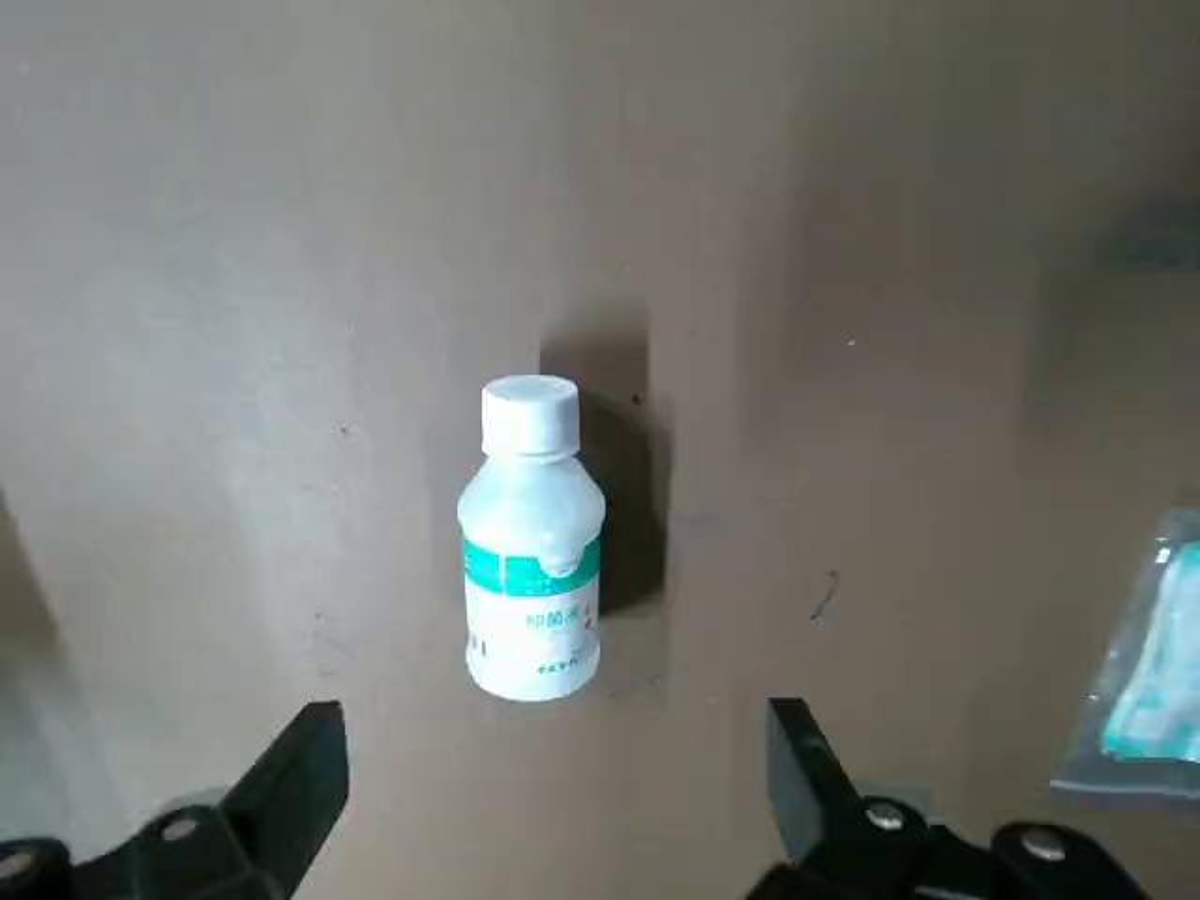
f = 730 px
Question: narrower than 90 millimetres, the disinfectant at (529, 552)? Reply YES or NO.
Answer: YES

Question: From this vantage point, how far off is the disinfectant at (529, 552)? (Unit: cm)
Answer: 21.6 centimetres

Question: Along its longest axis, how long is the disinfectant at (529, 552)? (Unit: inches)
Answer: 4.1 inches

